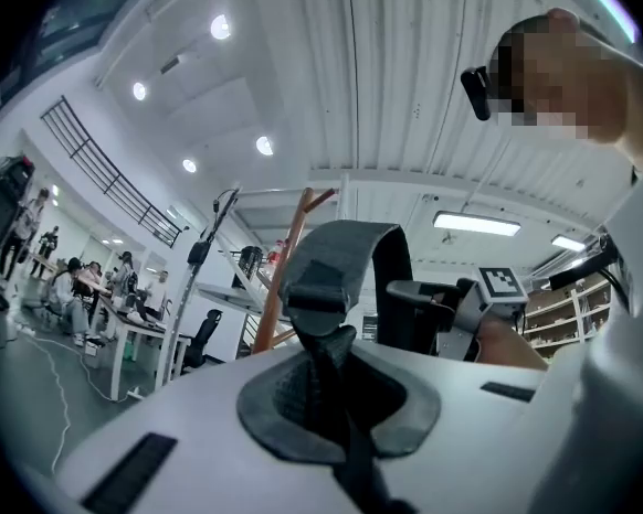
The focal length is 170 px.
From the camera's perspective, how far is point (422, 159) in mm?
1308

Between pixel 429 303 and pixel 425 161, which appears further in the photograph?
pixel 425 161

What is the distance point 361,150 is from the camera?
1.380m

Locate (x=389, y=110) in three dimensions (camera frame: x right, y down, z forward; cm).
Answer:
(51.5, -116.3, 100.8)

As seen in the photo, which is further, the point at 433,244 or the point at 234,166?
the point at 433,244

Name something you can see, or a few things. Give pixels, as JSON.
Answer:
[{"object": "pole", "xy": [274, 300]}]

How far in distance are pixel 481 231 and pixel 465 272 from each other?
6.562 feet

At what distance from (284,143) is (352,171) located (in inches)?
27.95

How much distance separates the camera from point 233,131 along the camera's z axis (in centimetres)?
167.2

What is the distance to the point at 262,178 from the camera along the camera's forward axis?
7.530 feet

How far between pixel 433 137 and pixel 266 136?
1.395 m

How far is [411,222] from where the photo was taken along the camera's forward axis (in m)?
2.116

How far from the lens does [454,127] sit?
0.943 metres

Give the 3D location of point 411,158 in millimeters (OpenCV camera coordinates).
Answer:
(844, -953, 1331)

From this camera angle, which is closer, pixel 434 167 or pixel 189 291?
pixel 189 291

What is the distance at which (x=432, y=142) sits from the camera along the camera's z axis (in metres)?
1.134

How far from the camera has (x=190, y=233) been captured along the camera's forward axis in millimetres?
4793

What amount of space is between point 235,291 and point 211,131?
2.385 m
